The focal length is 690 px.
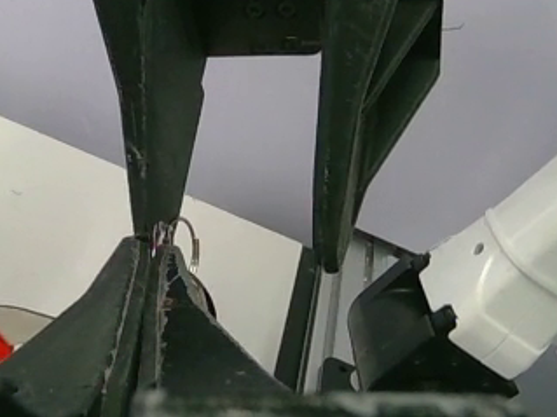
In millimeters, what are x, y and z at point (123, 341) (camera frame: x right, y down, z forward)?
(-21, 18, 90)

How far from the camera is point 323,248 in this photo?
0.17 metres

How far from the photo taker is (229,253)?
2.006 feet

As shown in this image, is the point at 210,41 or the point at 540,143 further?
the point at 540,143

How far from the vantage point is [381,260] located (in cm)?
70.3

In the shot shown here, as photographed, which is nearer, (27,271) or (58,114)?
(27,271)

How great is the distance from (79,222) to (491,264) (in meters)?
0.34

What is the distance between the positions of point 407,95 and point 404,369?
0.21 meters

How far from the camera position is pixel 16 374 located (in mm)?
76

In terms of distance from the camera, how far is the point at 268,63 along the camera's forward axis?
650mm

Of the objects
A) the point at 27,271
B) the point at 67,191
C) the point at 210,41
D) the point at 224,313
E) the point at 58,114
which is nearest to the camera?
the point at 210,41

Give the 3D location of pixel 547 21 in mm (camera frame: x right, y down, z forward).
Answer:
(222, -157, 603)

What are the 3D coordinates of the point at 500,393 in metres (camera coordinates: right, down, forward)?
(0.110, 0.093, 0.371)

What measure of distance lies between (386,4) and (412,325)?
250 millimetres

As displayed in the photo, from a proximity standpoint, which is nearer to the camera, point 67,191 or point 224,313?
point 224,313

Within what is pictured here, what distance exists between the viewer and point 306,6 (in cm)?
18.9

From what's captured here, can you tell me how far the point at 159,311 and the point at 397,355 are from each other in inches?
11.31

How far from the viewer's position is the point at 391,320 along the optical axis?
0.39 m

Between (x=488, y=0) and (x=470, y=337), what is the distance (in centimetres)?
35.1

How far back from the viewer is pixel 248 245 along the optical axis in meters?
0.63

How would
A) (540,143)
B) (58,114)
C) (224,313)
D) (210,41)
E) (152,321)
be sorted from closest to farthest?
(152,321) < (210,41) < (224,313) < (540,143) < (58,114)

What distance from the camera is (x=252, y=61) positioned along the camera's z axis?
0.65 metres
